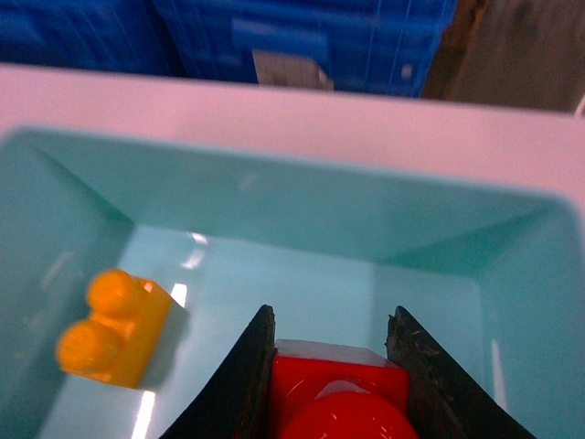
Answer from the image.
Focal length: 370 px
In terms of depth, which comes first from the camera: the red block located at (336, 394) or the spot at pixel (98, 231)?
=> red block located at (336, 394)
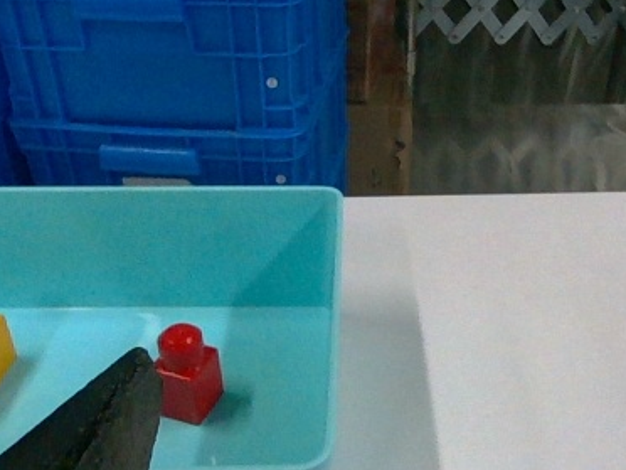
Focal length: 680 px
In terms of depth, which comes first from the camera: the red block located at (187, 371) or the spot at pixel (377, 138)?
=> red block located at (187, 371)
